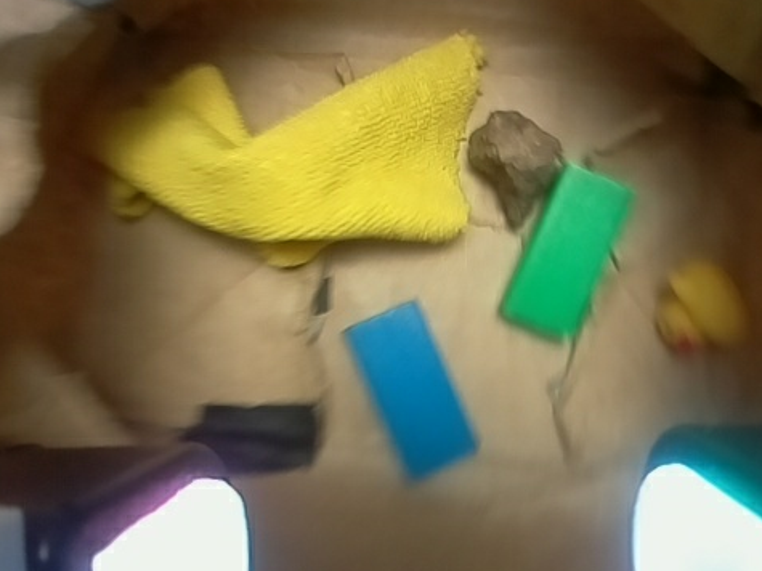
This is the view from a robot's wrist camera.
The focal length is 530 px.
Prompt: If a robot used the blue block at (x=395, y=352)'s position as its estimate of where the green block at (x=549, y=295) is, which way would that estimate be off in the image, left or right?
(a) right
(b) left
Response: (b) left

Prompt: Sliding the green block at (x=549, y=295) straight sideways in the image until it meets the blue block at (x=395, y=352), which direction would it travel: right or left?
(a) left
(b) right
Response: (a) left

